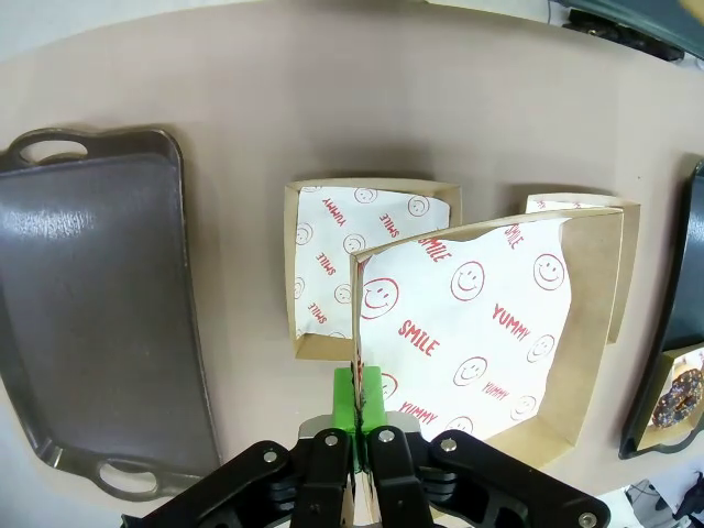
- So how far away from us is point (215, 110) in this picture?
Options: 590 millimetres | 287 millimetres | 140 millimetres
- 287 millimetres
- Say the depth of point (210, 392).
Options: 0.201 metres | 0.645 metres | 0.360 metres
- 0.360 metres
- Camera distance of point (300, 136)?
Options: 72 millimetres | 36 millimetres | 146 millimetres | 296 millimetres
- 296 millimetres
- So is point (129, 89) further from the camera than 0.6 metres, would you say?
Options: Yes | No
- No
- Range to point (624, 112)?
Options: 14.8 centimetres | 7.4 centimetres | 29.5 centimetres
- 29.5 centimetres
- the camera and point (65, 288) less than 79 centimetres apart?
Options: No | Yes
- Yes
